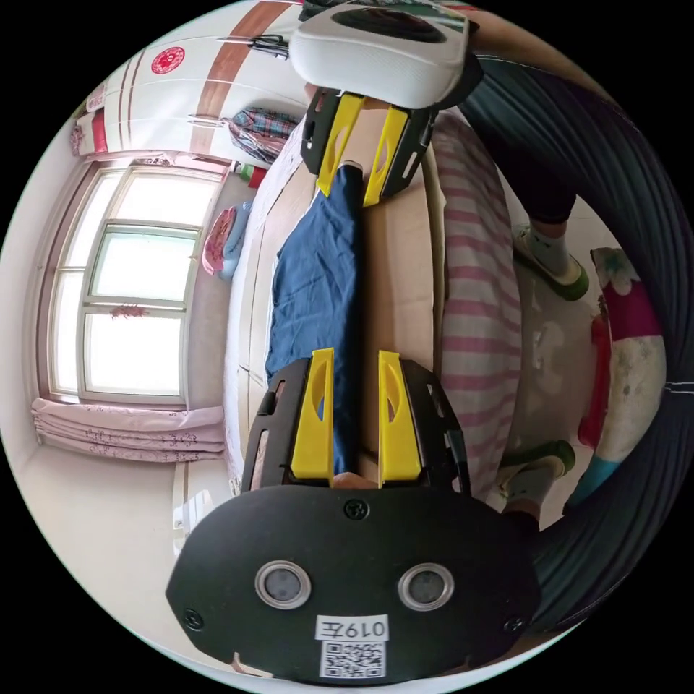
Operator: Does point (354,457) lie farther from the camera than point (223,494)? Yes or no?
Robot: No
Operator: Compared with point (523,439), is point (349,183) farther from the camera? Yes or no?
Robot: No
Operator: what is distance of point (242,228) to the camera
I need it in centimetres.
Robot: ~208.7 centimeters
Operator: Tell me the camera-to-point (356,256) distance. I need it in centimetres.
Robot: ~29.0 centimeters
